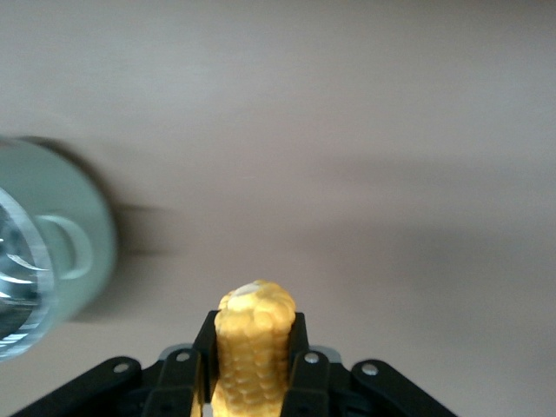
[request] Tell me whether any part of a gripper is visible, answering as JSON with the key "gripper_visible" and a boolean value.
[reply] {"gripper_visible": true}
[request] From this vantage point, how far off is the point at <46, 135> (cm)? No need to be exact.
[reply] That's 43 centimetres.
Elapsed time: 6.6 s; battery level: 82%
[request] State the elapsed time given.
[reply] The elapsed time is 6.6 s.
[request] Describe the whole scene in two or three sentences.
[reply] A black two-fingered gripper reaches in from the bottom of the view with a yellow piece of corn between its fingers. A pale green-blue, cup-like object with a handle-like loop is partly cut off at the left. The background is a plain, greyish surface with soft, blurry shadows.
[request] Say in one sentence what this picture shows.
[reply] A black gripper holds a yellow piece of corn above a pale surface, with a light green-blue cup-like object at the left edge.
